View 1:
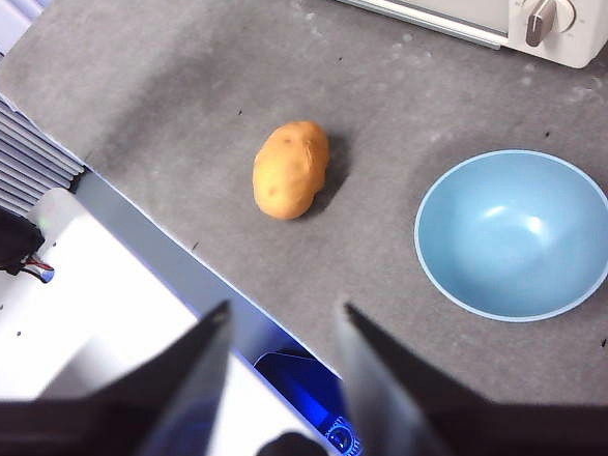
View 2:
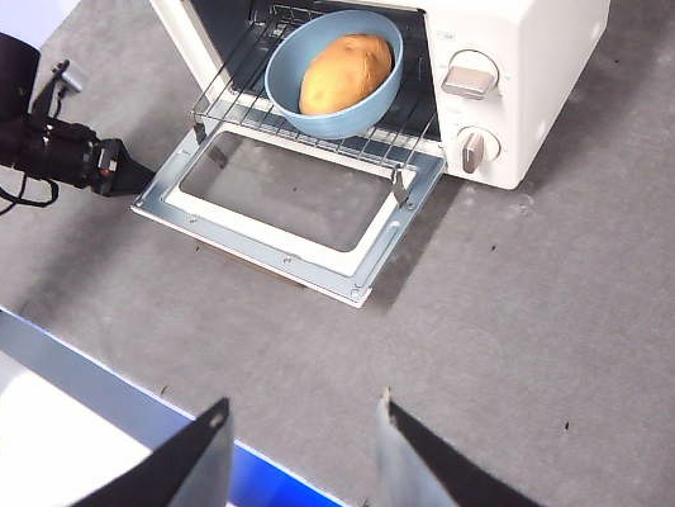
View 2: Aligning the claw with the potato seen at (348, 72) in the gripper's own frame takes 3.6 centimetres to the right and 7.8 centimetres up.
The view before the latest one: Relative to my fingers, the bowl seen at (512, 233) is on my right.
